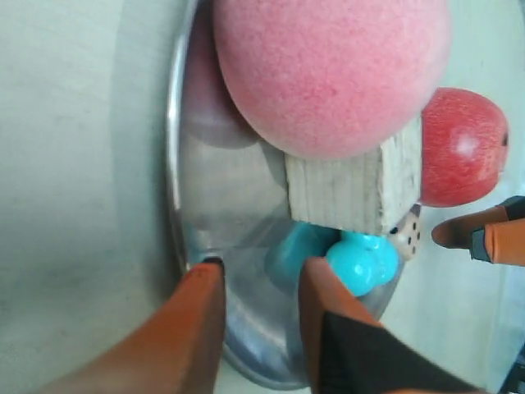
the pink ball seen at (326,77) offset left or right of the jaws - right 1.7 centimetres
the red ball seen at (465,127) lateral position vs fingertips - right 11.7 centimetres
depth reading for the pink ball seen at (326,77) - 11.8 centimetres
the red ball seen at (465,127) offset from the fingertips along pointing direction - 13.2 centimetres
